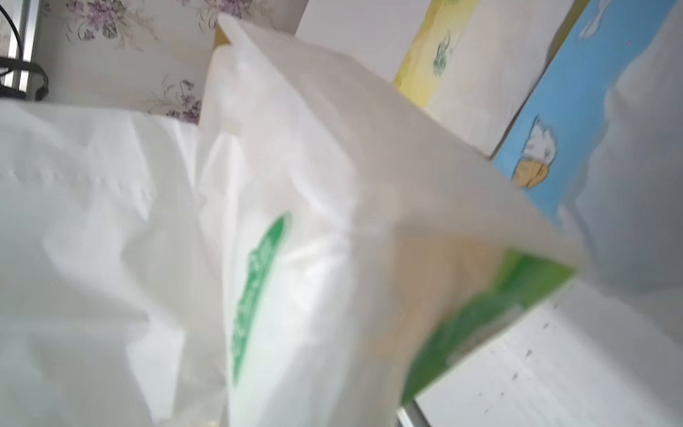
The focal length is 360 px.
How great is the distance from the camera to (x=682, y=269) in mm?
143

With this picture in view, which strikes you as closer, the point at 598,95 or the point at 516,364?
the point at 598,95

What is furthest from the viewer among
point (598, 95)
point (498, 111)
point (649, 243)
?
point (498, 111)

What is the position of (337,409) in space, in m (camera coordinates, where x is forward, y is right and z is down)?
(0.058, -0.001, 0.029)

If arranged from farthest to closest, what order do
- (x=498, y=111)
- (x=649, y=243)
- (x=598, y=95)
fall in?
(x=498, y=111) > (x=598, y=95) > (x=649, y=243)

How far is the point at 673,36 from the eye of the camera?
0.155 m

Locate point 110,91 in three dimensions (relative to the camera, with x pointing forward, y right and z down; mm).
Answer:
(594, -418, -206)

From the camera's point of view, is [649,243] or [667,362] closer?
[649,243]

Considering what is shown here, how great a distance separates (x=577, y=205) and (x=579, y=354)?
8.6 cm

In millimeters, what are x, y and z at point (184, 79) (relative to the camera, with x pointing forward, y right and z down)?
(642, -299, -238)

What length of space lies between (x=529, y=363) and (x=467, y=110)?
0.151 meters

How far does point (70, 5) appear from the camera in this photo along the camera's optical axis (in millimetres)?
511

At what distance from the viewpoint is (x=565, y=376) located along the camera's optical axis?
0.713 ft

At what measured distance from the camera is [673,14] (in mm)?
156

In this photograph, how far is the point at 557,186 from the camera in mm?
186

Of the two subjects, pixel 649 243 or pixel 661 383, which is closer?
pixel 649 243

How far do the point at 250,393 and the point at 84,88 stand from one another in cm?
71.4

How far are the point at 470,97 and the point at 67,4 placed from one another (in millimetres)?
622

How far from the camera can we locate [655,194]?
152 millimetres

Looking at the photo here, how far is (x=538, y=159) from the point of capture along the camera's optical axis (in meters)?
0.200

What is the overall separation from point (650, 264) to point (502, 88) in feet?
0.414

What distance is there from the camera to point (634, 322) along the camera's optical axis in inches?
7.89

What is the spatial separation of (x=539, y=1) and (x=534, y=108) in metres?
0.069
